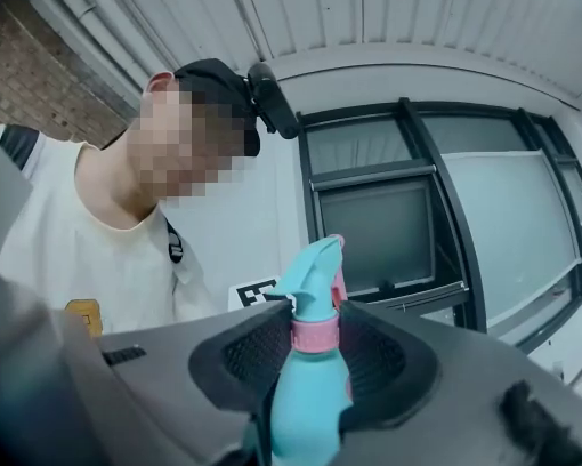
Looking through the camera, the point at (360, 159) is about 123.1 centimetres away.
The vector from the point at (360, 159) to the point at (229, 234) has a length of 111.0 centimetres.
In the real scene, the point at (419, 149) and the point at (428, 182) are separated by 30.0 centimetres, point to point.
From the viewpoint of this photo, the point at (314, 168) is 131.8 centimetres away.
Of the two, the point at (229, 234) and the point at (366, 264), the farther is the point at (366, 264).
